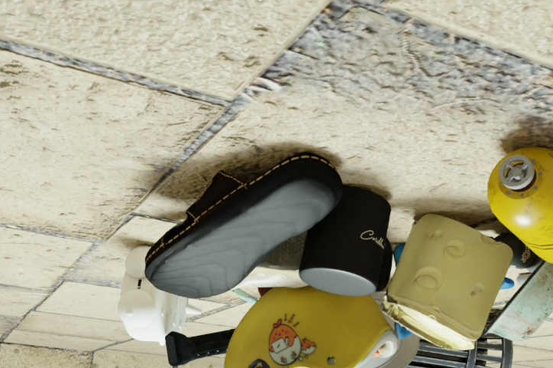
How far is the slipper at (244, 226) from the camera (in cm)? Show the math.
Opposite edges: (152, 284), (321, 156)
True size across the line of sight ~ 21.0 cm
Size in pixels = sqrt((321 - 152)**2 + (284 - 156)**2) = 212 px
Focal length ~ 700 px
Distance from the camera = focal length * true size / size in pixels = 700 * 21.0 / 212 = 69.3 cm
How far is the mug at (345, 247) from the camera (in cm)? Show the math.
Opposite edges: (346, 185), (345, 295)
True size across the line of sight ~ 11.2 cm
Size in pixels = sqrt((346 - 345)**2 + (295 - 185)**2) = 110 px
Distance from the camera = focal length * true size / size in pixels = 700 * 11.2 / 110 = 71.3 cm
